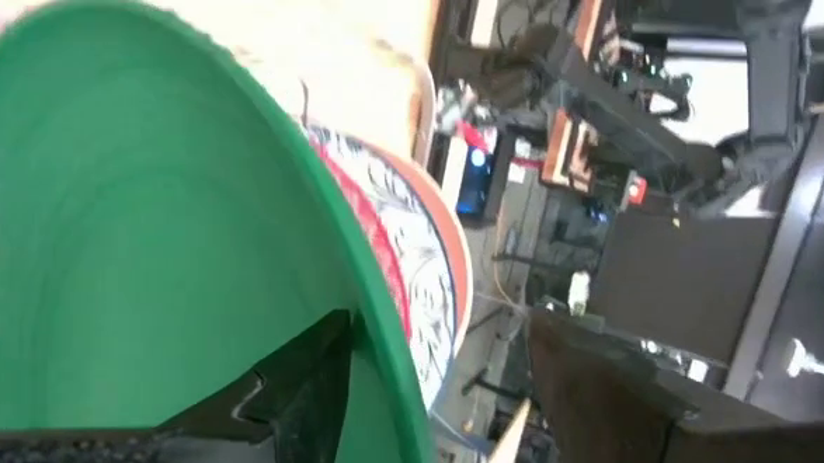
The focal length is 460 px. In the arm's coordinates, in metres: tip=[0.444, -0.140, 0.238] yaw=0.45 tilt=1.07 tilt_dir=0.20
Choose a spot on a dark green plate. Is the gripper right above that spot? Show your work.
Dark green plate: pixel (128, 211)
Spot straight below the gripper: (244, 249)
Error right in the picture ~ -0.001 m
Error up in the picture ~ -0.002 m
Picture right, in the arm's axes = (cos(yaw), sin(yaw)) = (cos(0.45), sin(0.45)) = (0.900, 0.435)
Picture up, in the arm's axes = (-sin(yaw), cos(yaw)) = (-0.435, 0.900)
Move = error right * picture right + error up * picture up = -0.001 * (0.900, 0.435) + (-0.002) * (-0.435, 0.900) = (0.000, -0.002) m
Goal = tip + move = (0.444, -0.140) + (0.000, -0.002) = (0.444, -0.142) m
Length of the move = sqrt(0.000**2 + (-0.002)**2) = 0.002 m
Lined up (within 0.02 m)? 0.002 < 0.02, so yes
